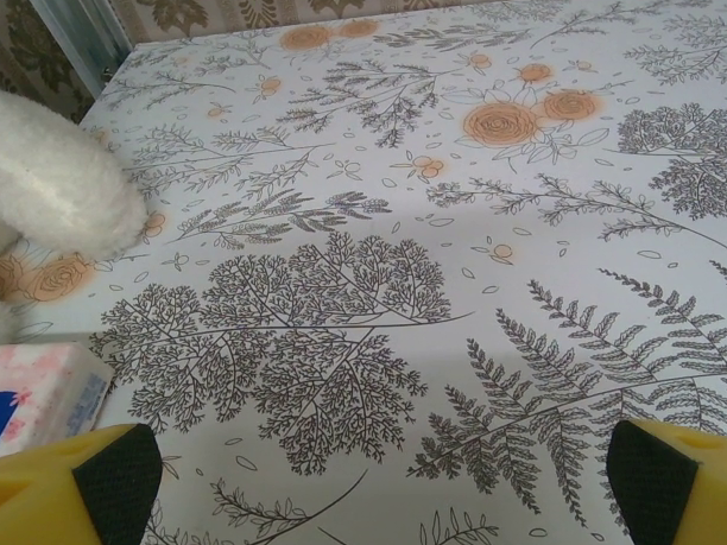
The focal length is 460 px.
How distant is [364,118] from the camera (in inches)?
10.85

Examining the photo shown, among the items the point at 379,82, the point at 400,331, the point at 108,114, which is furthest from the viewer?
the point at 108,114

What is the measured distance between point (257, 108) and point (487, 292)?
7.83 inches

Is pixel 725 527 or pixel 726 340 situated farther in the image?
pixel 726 340

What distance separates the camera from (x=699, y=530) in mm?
70

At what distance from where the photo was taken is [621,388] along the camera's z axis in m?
0.155

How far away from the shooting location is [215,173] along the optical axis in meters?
0.262

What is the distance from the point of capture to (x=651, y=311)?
0.562 feet

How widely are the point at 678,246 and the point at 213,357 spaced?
0.196 metres

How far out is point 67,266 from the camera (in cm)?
23.1

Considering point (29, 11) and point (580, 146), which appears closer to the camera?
point (580, 146)

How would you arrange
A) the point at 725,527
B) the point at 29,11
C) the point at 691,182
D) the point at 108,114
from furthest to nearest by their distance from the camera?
the point at 29,11, the point at 108,114, the point at 691,182, the point at 725,527

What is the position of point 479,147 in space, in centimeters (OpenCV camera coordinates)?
(6.1, -6.6, 24.4)

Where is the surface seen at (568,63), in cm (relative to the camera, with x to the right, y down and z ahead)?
(12.7, -13.0, 28.3)

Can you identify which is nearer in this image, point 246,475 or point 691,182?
point 246,475

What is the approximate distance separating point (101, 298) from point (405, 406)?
150 mm

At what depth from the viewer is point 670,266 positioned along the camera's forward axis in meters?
0.182

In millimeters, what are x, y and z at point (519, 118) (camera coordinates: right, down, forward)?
(87, -86, 255)

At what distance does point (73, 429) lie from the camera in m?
0.163

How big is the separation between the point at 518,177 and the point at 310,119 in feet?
0.429

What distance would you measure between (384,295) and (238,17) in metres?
0.343

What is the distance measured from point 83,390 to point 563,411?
0.170 metres

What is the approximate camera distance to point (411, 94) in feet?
0.933
